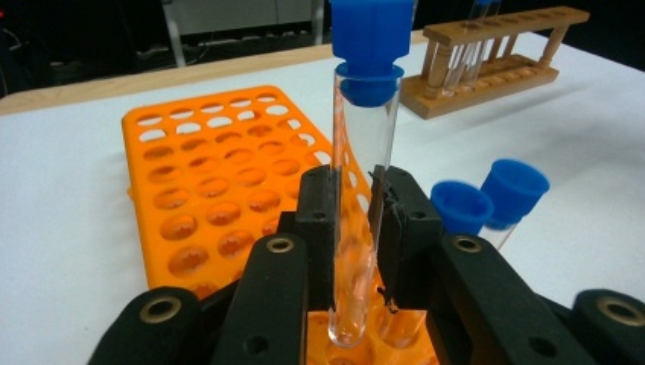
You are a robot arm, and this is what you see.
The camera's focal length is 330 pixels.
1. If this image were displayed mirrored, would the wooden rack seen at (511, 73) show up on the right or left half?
left
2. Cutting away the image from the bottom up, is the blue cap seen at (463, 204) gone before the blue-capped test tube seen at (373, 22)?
yes
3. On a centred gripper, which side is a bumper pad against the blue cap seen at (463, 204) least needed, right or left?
left
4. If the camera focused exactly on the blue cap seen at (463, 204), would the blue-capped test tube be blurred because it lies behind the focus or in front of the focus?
in front of the focus
